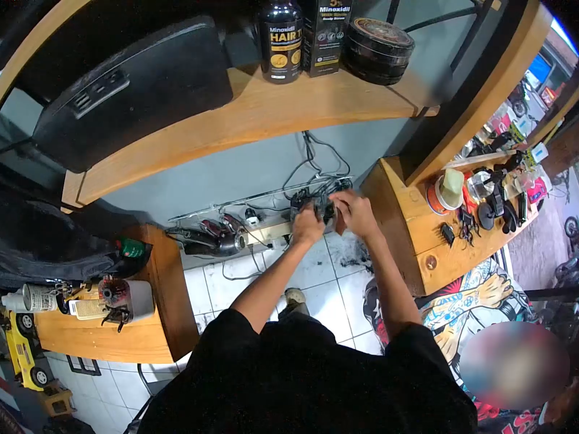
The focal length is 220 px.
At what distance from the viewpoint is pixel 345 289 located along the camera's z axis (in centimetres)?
126.5

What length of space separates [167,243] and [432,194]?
2.250 feet

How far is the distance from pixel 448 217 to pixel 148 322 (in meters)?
0.769

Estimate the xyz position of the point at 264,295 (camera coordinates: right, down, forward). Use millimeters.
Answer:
(-41, 130, 351)

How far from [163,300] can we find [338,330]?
107.0 cm

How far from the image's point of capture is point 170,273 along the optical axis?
0.493 meters

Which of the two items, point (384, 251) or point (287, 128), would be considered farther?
point (384, 251)

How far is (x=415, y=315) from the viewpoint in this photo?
13.22 inches

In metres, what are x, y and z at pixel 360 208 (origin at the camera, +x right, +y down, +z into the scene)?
(0.143, -0.017, 0.433)

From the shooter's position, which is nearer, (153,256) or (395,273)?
(395,273)

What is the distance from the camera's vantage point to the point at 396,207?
49.2cm

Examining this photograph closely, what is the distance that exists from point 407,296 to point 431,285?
0.425 ft

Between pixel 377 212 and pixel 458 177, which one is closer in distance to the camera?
pixel 458 177

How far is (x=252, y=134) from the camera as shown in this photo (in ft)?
0.511

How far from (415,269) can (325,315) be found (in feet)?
2.951

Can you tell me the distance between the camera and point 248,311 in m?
0.323

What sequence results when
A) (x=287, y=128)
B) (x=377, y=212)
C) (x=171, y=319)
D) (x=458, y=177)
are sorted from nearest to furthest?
(x=287, y=128) < (x=458, y=177) < (x=171, y=319) < (x=377, y=212)

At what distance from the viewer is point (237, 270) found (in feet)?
4.262

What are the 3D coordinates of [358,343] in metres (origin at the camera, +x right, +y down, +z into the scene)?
(0.440, 0.778, 1.167)

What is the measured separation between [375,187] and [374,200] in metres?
0.045

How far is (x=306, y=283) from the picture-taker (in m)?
1.270

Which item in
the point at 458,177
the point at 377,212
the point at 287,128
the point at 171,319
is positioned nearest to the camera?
the point at 287,128

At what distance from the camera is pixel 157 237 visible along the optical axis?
19.15 inches
